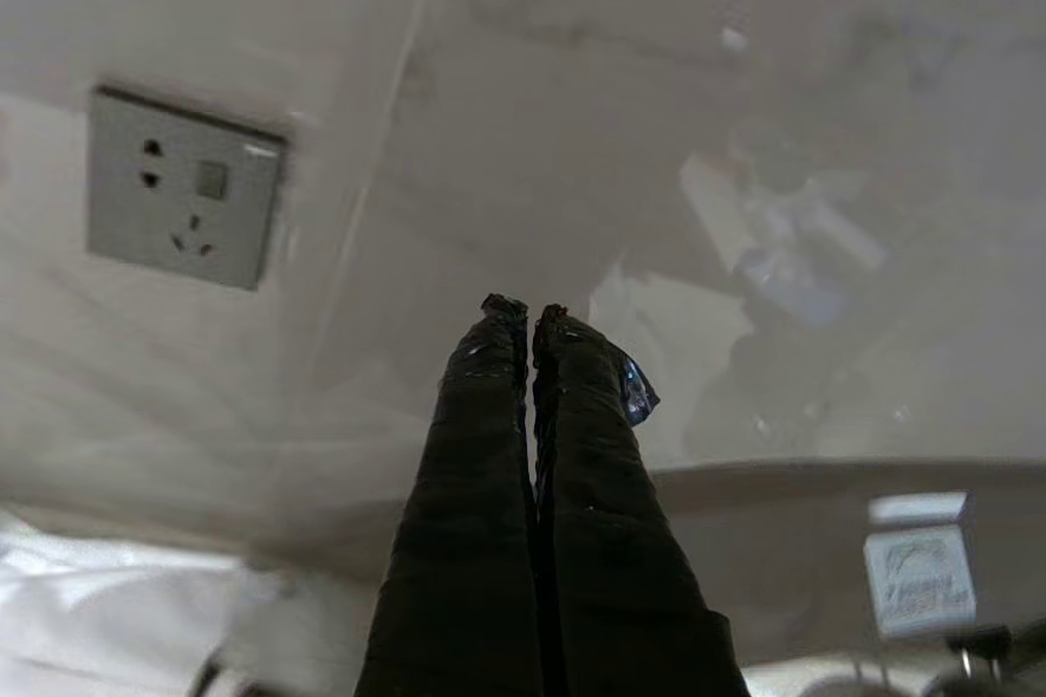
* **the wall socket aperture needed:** 9.4 cm
